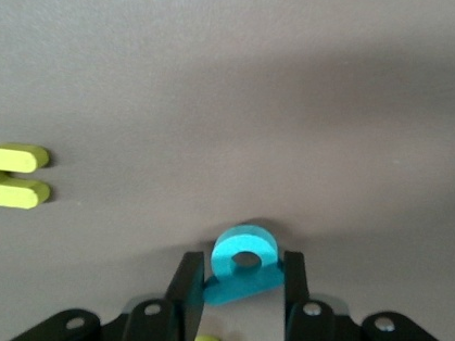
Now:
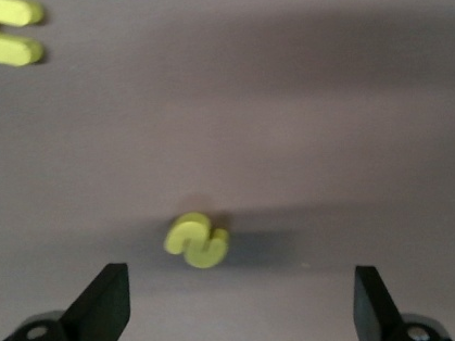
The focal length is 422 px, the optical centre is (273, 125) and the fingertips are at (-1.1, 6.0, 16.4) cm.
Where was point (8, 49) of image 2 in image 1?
[18, 193]
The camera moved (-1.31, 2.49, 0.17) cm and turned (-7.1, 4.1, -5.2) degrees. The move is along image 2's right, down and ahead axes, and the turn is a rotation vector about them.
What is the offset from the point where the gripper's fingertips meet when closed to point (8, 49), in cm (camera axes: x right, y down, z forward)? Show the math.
Same point in image 1: (18, 193)
Lens distortion: small
Corrected for the turn = (18, 193) rotated by (7.1, -4.1, 5.2) degrees = (-26, 117)
Parallax in y = 117 − 49 = 68 px
Pixels from centre = 117 − 125 = -8 px
Depth = (focal length × move down − pixels from centre × move ahead) / parallax = (422 × 2.49 − (-8) × 0.17) / 68 = (1050.78 − (-1.36)) / 68 = 1052.14 / 68 = 15.5 cm
Right of the camera = (x − centre x) × depth / focal length = (8 − 273) × 15.5 / 422 = -9.7 cm
Down from the camera = (y − centre y) × depth / focal length = (49 − 125) × 15.5 / 422 = -2.8 cm
Offset = (right, down, depth) − fingertips = (-9.7, -2.8, 15.5) − (-1.1, 6.0, 16.4) = (-8.6, -8.8, -0.9) cm
Between the fingers? no
